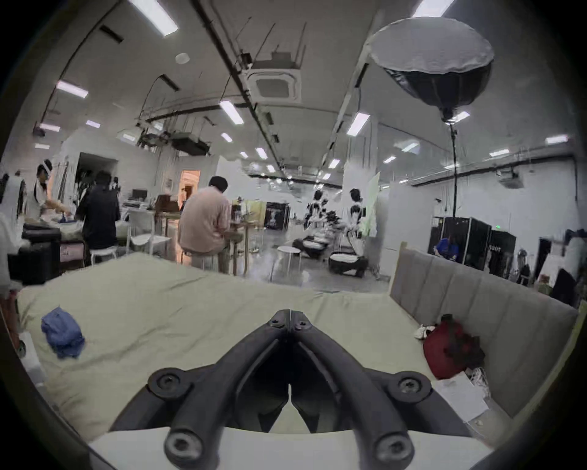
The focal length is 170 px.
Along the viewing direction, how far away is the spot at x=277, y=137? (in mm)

7323

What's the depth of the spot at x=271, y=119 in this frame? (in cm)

620.4

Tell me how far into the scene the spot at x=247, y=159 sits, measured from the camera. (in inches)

308.8

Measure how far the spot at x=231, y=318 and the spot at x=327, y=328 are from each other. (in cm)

40.1

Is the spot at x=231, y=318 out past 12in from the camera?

Yes.

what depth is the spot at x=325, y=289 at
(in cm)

226.3

